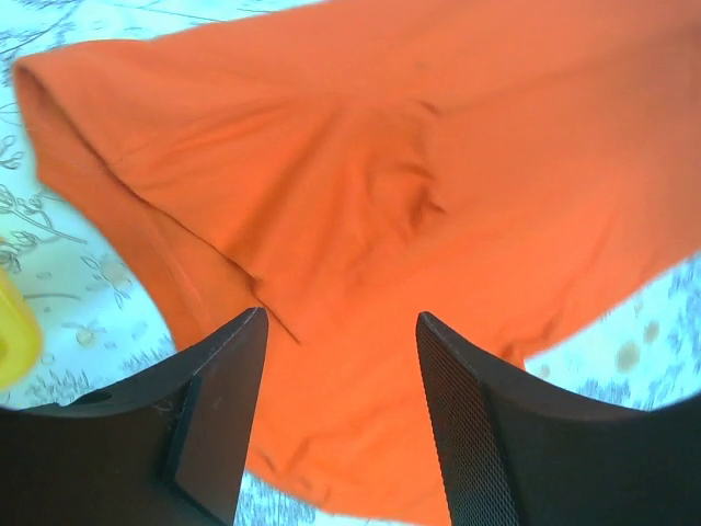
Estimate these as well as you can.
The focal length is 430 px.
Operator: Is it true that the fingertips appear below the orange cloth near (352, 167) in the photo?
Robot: yes
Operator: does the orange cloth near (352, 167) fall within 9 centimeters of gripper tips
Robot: no
